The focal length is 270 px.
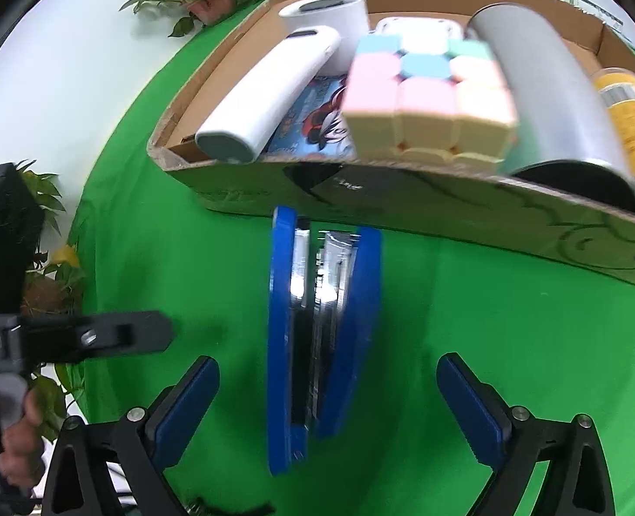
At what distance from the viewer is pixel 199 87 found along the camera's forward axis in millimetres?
177

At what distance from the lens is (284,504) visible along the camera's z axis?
11.8cm

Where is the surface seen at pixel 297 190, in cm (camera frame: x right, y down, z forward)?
(-1.0, -3.5, 13.5)

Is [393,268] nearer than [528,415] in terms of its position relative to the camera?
No

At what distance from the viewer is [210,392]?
9.2 centimetres

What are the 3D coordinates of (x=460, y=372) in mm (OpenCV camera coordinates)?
(54, 43, 84)

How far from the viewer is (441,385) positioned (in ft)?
0.32

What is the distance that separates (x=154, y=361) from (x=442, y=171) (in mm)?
248

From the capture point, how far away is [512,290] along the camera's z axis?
0.12 meters

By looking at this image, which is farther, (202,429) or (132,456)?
(202,429)

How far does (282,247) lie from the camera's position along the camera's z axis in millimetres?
109

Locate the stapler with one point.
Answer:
(322,325)

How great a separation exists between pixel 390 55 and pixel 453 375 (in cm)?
14.0

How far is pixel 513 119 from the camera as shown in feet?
0.21

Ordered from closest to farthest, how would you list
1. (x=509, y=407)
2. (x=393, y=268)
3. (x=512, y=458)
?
(x=512, y=458) → (x=509, y=407) → (x=393, y=268)

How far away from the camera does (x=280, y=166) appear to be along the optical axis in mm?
118

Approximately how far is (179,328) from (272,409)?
0.396 feet

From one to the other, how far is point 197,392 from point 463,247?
14.7cm
